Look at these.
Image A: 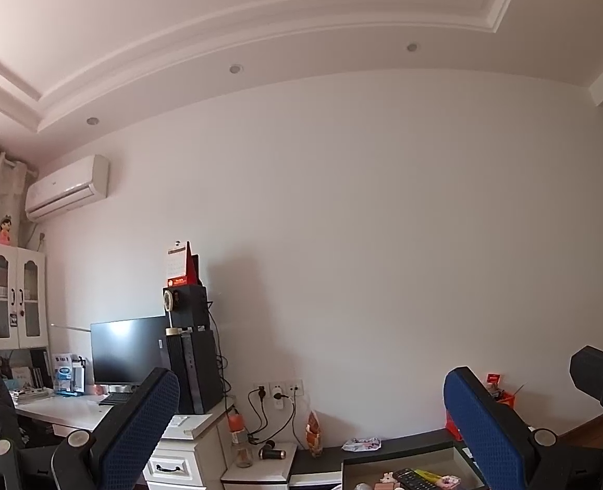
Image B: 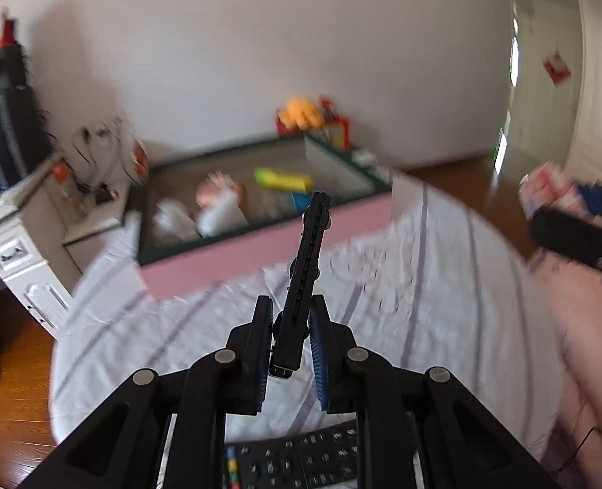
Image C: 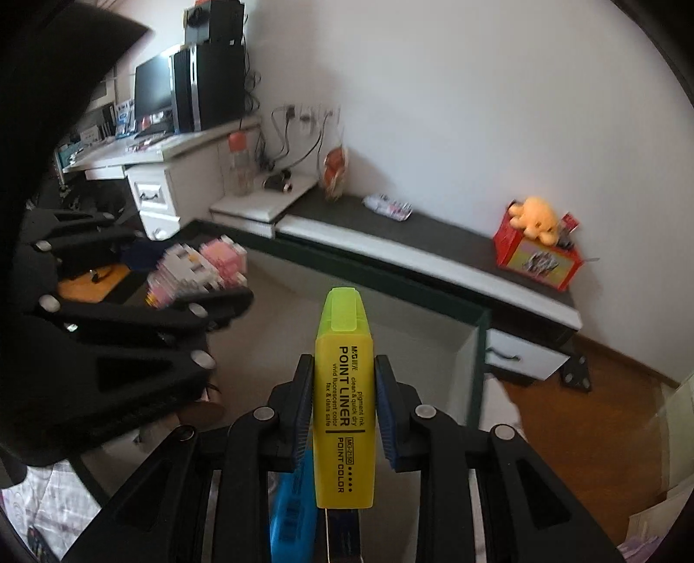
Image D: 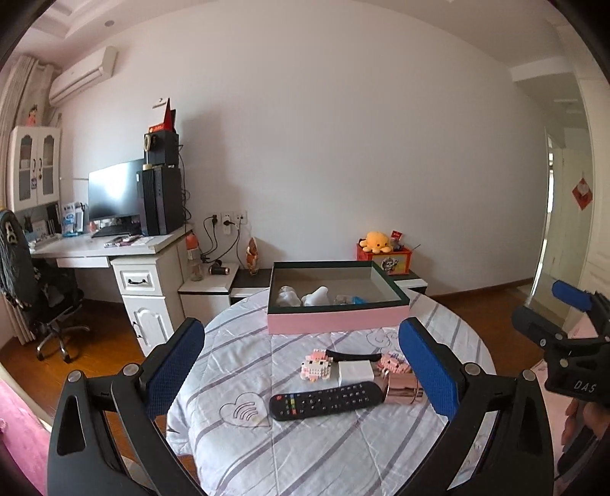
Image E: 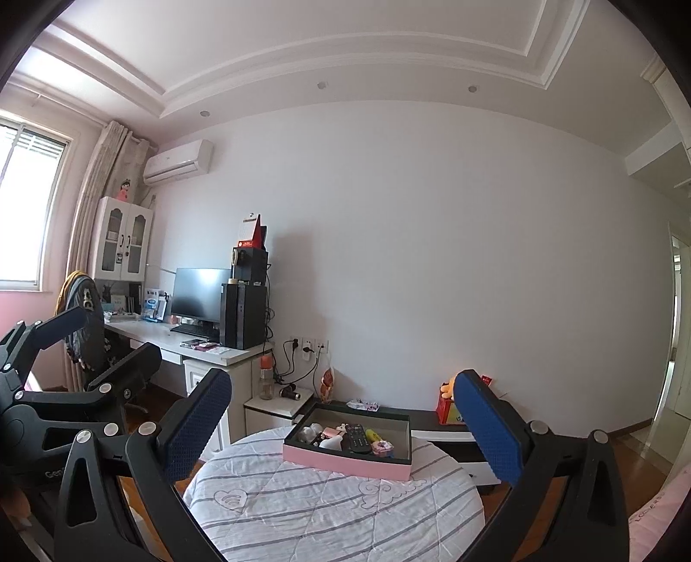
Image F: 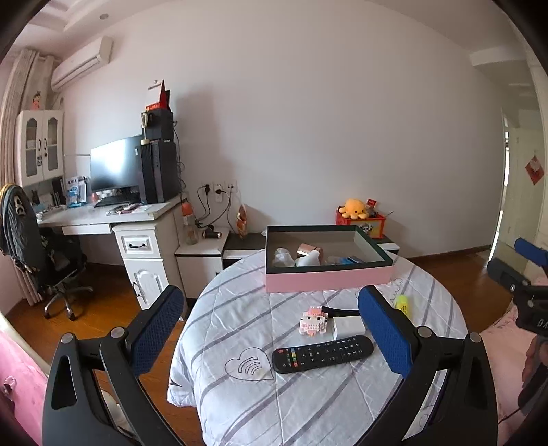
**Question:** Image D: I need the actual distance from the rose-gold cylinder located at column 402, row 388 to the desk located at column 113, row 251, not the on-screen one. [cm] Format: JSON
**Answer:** {"estimate_cm": 127}

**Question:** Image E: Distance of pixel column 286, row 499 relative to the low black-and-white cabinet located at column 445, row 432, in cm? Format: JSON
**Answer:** {"estimate_cm": 112}

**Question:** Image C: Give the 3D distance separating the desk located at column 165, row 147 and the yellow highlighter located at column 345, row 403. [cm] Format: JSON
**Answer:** {"estimate_cm": 95}

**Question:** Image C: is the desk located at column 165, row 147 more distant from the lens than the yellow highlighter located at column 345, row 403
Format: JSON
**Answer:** {"estimate": true}

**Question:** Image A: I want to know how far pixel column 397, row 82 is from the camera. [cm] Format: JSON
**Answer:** {"estimate_cm": 185}

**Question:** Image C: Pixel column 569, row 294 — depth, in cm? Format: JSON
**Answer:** {"estimate_cm": 78}

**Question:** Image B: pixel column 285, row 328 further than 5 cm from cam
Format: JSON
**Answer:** {"estimate": true}

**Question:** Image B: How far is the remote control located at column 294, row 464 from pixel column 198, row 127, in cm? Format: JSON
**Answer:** {"estimate_cm": 132}

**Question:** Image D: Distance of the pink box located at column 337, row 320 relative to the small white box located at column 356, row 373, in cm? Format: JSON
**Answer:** {"estimate_cm": 13}

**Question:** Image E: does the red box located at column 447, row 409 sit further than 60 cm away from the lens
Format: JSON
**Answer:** {"estimate": true}

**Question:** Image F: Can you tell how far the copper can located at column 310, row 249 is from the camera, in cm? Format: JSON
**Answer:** {"estimate_cm": 50}

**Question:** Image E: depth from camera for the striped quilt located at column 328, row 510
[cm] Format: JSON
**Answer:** {"estimate_cm": 36}

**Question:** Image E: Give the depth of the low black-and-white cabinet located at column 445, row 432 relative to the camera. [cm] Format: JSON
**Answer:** {"estimate_cm": 121}

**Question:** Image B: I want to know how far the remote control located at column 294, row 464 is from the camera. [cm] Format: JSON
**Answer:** {"estimate_cm": 13}

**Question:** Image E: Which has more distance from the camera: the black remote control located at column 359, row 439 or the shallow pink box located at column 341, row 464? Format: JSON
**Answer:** {"estimate": "black remote control"}

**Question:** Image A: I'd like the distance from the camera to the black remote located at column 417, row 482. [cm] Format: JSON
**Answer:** {"estimate_cm": 48}

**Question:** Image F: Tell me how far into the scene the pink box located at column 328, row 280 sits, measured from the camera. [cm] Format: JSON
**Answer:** {"estimate_cm": 41}

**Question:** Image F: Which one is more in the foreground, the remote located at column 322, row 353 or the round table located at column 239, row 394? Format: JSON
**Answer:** {"estimate": "round table"}

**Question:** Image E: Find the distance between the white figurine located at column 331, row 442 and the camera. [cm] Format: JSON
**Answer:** {"estimate_cm": 54}

